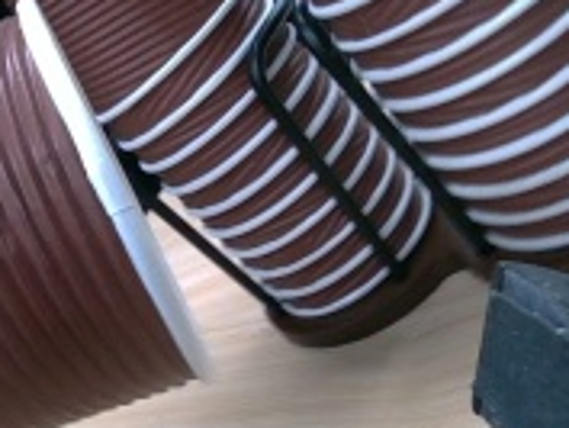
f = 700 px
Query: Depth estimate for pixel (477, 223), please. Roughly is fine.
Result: 28 cm
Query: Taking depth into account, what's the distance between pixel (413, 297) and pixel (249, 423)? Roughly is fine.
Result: 9 cm
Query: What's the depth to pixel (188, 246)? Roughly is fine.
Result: 53 cm
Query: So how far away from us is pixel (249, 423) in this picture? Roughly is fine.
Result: 32 cm
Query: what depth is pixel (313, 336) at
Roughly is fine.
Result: 32 cm
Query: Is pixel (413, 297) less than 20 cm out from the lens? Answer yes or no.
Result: no
